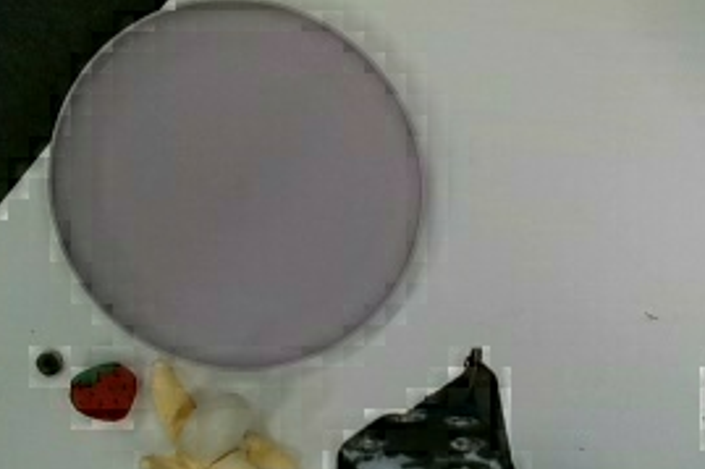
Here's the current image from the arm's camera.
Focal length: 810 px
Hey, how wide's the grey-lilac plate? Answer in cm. around 21.8cm
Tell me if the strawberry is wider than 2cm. yes
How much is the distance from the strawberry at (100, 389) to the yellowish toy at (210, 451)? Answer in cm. around 7.6cm
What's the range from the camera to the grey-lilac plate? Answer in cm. around 48.1cm
